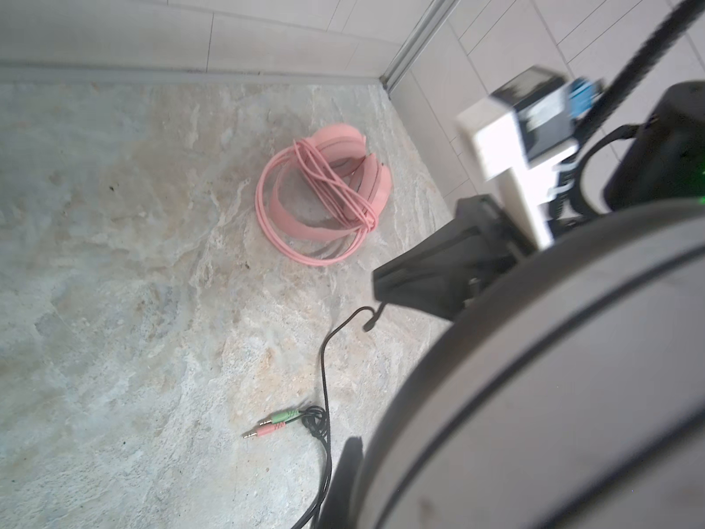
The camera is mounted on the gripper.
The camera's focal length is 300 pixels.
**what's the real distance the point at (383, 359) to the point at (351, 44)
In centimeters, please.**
Estimated: 59.2 centimeters.

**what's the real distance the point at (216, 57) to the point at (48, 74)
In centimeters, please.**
Estimated: 21.5 centimeters.

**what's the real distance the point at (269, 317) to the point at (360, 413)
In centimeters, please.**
Estimated: 18.6 centimeters.

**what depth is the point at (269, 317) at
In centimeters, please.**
It's 40.4 centimeters away.

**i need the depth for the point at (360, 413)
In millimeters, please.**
The camera is 423 millimeters from the point at (360, 413).

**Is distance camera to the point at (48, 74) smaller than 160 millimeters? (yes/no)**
no

